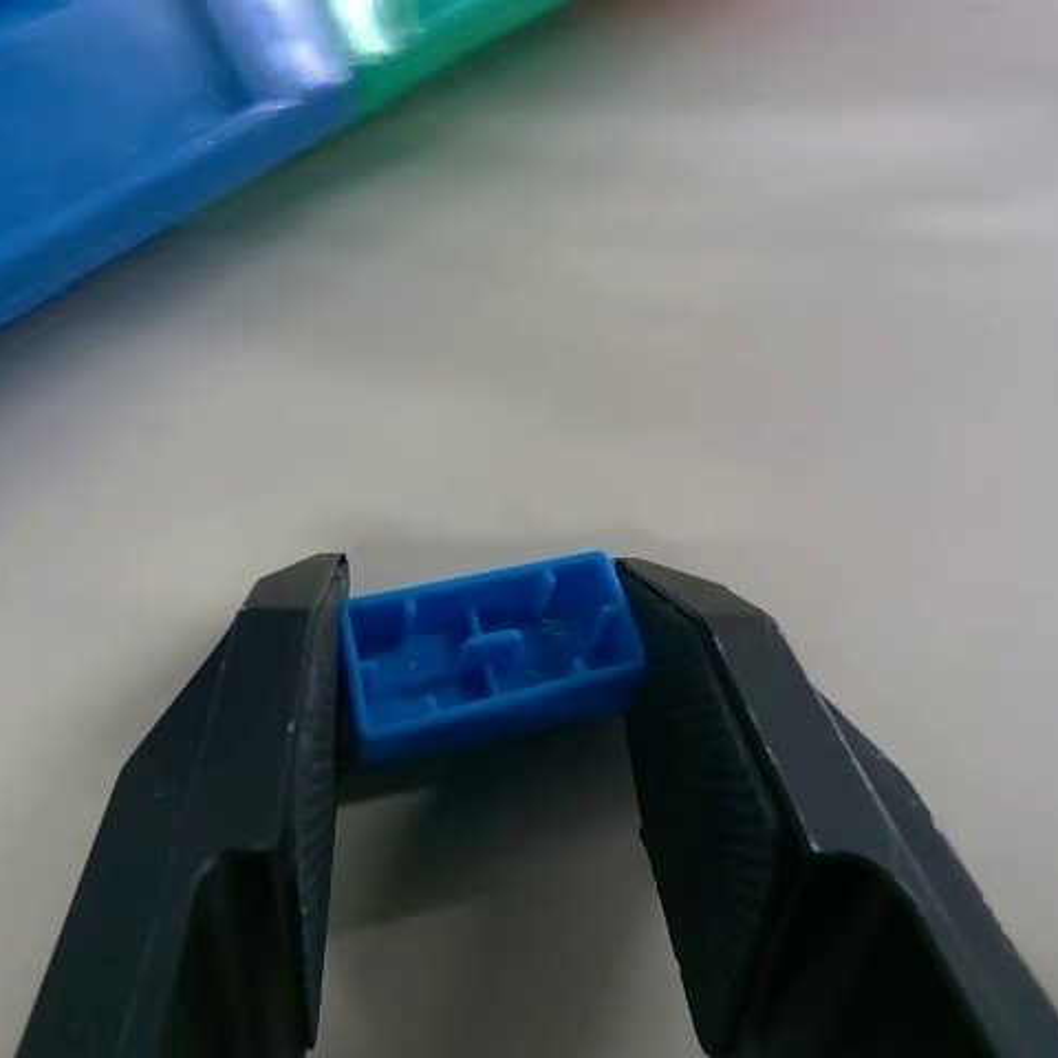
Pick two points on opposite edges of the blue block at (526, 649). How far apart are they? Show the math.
Physical span ~ 3.1 cm
Edge pixels: (350, 684), (635, 628)
Span in the image = sqrt((635 - 350)**2 + (684 - 628)**2) = 290 px
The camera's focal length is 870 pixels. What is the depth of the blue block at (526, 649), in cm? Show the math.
Distance from the camera = focal length * physical span / span in the image = 870 * 3.1 / 290 = 9.3 cm
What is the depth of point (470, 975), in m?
0.087
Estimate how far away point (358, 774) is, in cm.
9.4
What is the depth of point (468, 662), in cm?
9.4
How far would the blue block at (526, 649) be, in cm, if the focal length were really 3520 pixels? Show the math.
Distance from the camera = focal length * physical span / span in the image = 3520 * 3.1 / 290 = 37.6 cm
